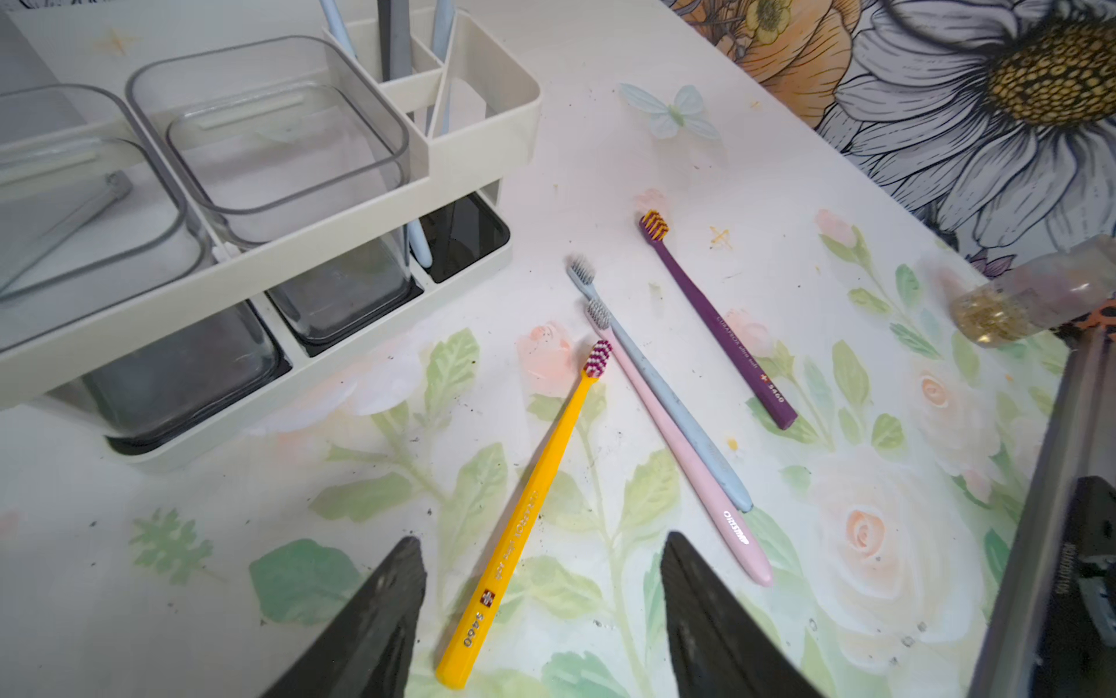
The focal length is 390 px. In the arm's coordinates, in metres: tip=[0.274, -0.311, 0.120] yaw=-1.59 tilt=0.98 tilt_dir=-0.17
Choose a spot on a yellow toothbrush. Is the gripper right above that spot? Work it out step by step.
Yellow toothbrush: pixel (525, 515)
Spot straight below the gripper: (497, 561)
Gap right in the picture ≈ 0.014 m
Gap up in the picture ≈ 0.019 m
Picture right, in the arm's axes = (cos(yaw), sin(yaw)) = (cos(-1.59), sin(-1.59)) = (-0.019, -1.000)
Picture up, in the arm's axes = (-sin(yaw), cos(yaw)) = (1.000, -0.019)
Move = gap right × picture right + gap up × picture up = 0.014 × (-0.019, -1.000) + 0.019 × (1.000, -0.019) = (0.019, -0.014) m
Target = tip + move = (0.274, -0.311) + (0.019, -0.014) = (0.293, -0.325) m
Length of the move = √(0.019² + (-0.014)²) = 0.024 m
Lined up (within 0.02 m)? 0.024 ≥ 0.02, so no
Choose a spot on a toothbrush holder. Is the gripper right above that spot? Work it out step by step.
Toothbrush holder: pixel (483, 152)
Spot straight below the gripper: (497, 561)
Gap right in the picture ≈ -0.025 m
Gap up in the picture ≈ 0.153 m
Picture right, in the arm's axes = (cos(yaw), sin(yaw)) = (cos(-1.59), sin(-1.59)) = (-0.019, -1.000)
Picture up, in the arm's axes = (-sin(yaw), cos(yaw)) = (1.000, -0.019)
Move = gap right × picture right + gap up × picture up = -0.025 × (-0.019, -1.000) + 0.153 × (1.000, -0.019) = (0.153, 0.022) m
Target = tip + move = (0.274, -0.311) + (0.153, 0.022) = (0.427, -0.289) m
Length of the move = √(0.153² + 0.022²) = 0.155 m
Lined up (within 0.02 m)? 0.155 ≥ 0.02, so no
